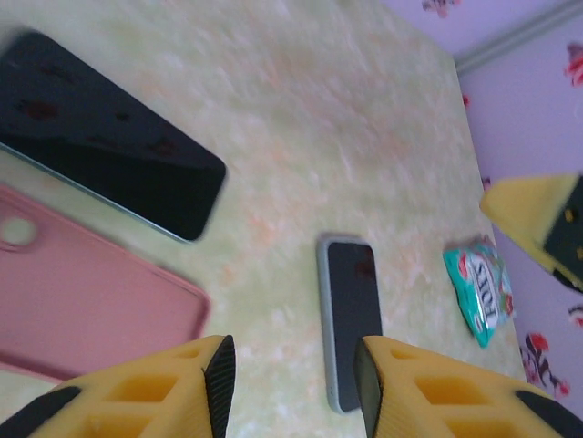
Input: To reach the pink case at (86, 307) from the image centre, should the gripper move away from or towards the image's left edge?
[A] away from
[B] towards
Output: [B] towards
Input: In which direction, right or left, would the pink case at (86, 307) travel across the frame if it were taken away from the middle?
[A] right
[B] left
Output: [B] left
